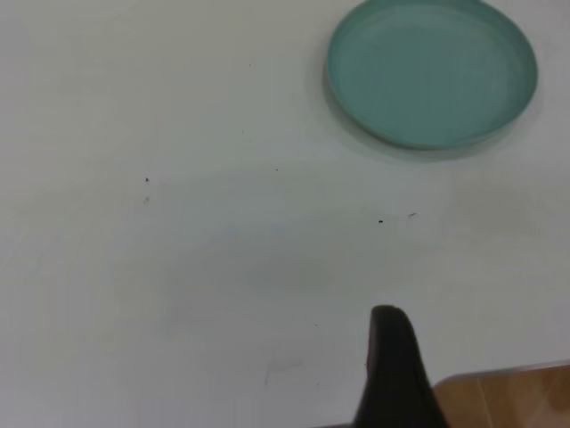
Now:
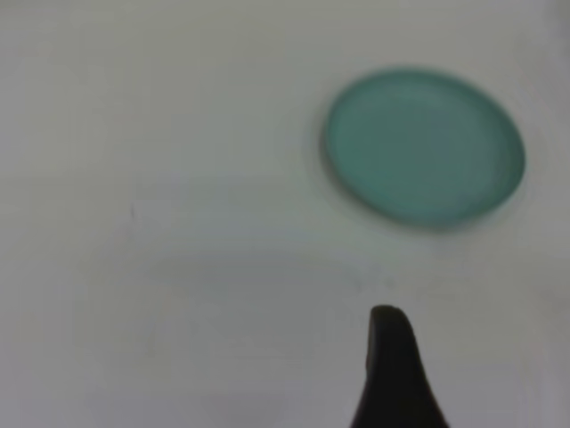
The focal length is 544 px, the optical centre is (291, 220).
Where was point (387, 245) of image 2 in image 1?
[406, 178]
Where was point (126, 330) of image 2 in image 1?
[160, 295]
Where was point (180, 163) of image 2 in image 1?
[189, 130]
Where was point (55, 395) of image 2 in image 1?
[102, 364]
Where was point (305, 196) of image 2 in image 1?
[317, 143]
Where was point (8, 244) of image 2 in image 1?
[36, 231]
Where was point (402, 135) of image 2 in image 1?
[407, 68]
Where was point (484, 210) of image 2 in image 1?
[501, 129]
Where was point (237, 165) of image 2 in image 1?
[245, 123]
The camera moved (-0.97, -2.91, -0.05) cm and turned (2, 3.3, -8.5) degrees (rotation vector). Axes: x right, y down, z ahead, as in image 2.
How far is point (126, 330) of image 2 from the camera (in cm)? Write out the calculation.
In image 1: (160, 295)
Lens distortion: small
Corrected for the turn = (160, 295) rotated by (-2, -3.3, 8.5) degrees = (114, 293)
Shift in y = 293 - 330 = -37 px
Pixels from centre = 293 - 220 = 73 px
Depth = (focal length × move down - pixels from centre × move ahead) / shift = (544 × (-2.91) - 73 × (-0.05)) / (-37) = (-1583.04 - (-3.65)) / (-37) = -1579.39 / (-37) = 42.7 cm
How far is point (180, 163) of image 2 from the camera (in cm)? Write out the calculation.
In image 1: (189, 130)
Lens distortion: small
Corrected for the turn = (189, 130) rotated by (-2, -3.3, 8.5) degrees = (170, 132)
Shift in y = 132 - 163 = -31 px
Pixels from centre = 132 - 220 = -88 px
Depth = (focal length × move down - pixels from centre × move ahead) / shift = (544 × (-2.91) - (-88) × (-0.05)) / (-31) = (-1583.04 - 4.4) / (-31) = -1587.44 / (-31) = 51.2 cm
